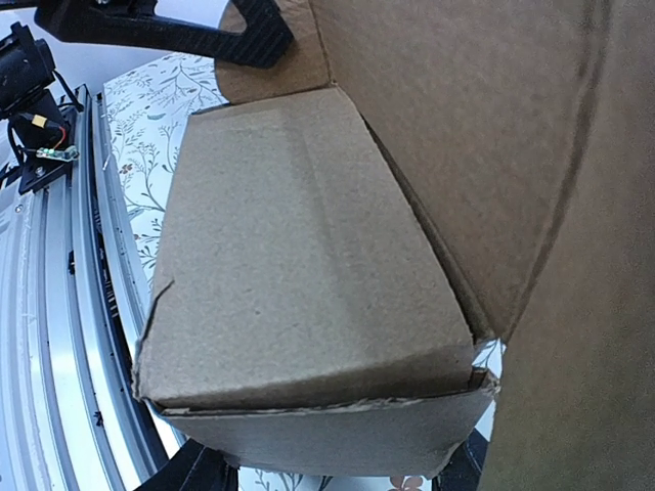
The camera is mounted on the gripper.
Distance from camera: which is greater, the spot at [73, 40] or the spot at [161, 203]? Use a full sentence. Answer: Seen from the camera, of the spot at [73, 40] and the spot at [161, 203] the further one is the spot at [161, 203].
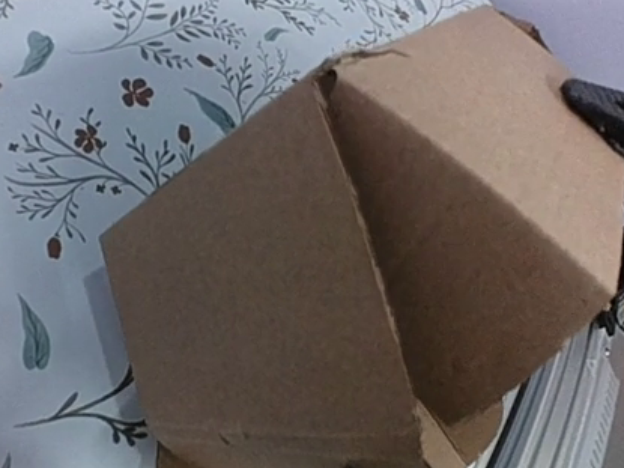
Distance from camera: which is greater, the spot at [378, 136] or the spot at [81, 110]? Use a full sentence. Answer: Seen from the camera, of the spot at [378, 136] and the spot at [81, 110] the further one is the spot at [81, 110].
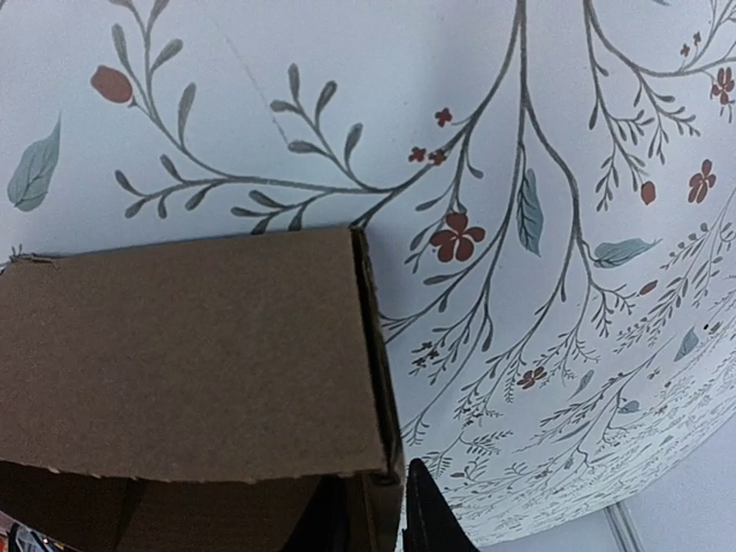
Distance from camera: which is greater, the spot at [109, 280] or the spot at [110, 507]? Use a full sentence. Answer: Seen from the camera, of the spot at [109, 280] and the spot at [110, 507] the further one is the spot at [110, 507].
